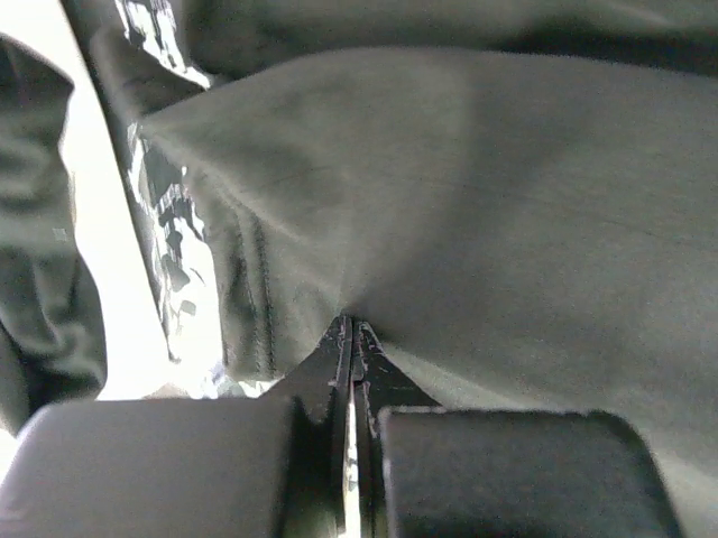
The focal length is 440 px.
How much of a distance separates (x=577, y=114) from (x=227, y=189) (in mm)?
105

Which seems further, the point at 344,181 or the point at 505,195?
the point at 344,181

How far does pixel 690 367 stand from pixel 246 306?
141mm

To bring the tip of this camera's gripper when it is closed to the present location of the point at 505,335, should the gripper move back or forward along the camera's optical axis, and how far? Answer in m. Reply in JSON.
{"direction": "back", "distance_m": 0.029}

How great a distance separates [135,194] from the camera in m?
0.177

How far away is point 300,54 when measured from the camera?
11.5 centimetres

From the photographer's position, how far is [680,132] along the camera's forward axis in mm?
83

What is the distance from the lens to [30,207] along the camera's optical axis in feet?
0.496

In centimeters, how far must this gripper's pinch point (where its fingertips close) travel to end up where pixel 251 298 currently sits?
4.3

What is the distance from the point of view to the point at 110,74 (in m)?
0.140

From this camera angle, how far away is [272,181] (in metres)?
0.136

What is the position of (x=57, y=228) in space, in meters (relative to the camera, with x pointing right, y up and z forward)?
(-0.118, 0.018, 0.168)

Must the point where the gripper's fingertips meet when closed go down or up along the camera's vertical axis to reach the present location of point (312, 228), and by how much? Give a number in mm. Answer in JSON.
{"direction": "up", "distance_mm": 33}

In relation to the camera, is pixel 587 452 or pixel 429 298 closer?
pixel 587 452

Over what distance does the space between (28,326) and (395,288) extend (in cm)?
15.9

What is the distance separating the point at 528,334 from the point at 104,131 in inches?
6.28

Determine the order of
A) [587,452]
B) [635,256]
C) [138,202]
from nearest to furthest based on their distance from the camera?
[587,452] → [635,256] → [138,202]

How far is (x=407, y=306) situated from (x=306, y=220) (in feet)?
0.135

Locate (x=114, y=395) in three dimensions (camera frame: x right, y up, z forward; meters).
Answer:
(-0.136, -0.067, 0.239)

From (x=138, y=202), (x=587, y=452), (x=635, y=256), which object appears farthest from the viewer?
(x=138, y=202)

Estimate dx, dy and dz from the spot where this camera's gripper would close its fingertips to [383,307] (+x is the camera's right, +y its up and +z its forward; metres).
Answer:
(0.009, 0.009, -0.019)

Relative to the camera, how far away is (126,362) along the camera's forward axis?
232 millimetres

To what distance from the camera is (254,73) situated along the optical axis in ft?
0.404

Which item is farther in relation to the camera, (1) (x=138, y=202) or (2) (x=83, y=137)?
(1) (x=138, y=202)

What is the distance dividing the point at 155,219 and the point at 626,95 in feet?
0.545

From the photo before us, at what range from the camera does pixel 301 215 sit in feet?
0.447

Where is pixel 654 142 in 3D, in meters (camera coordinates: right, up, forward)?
(0.059, 0.026, 0.086)
